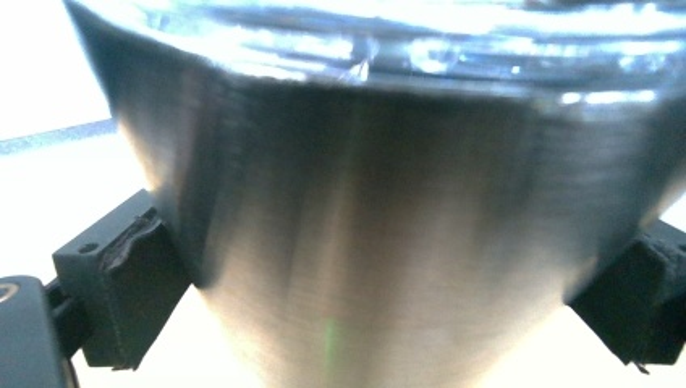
Looking through the camera, the surface at (65, 193) is about 0.344 metres away.
From the viewpoint of this photo, the surface at (31, 236) is 0.300 metres away.
The depth at the surface at (194, 333) is 0.238 metres.
Between the surface at (62, 181) and the surface at (204, 346), the one that lies farther from the camera is the surface at (62, 181).
Looking through the camera, the surface at (104, 178) is about 0.363 metres away.
The actual distance between the surface at (104, 178) and the surface at (31, 236) is close to 0.085 metres.
